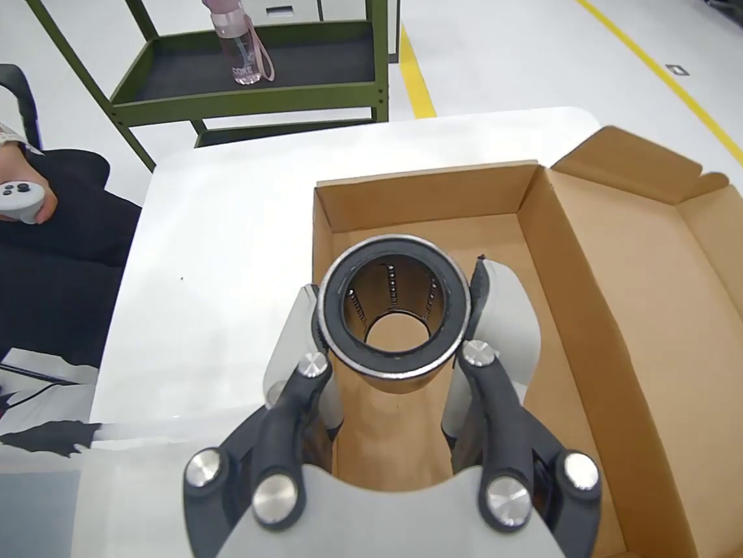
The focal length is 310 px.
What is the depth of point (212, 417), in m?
0.25
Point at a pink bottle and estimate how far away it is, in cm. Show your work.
Pixel: (237, 30)
Edge pixels: (219, 39), (252, 26)
Apparent size = √((252 − 219)² + (39 − 26)²) = 35 px
True size ≈ 8.3 cm
Depth = focal length × true size ÷ apparent size = 310 × 8.3 ÷ 35 = 73.5 cm
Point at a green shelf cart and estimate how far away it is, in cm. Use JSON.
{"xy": [304, 97], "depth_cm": 70.0}
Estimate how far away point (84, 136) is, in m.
1.31
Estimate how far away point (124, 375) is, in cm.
27.1
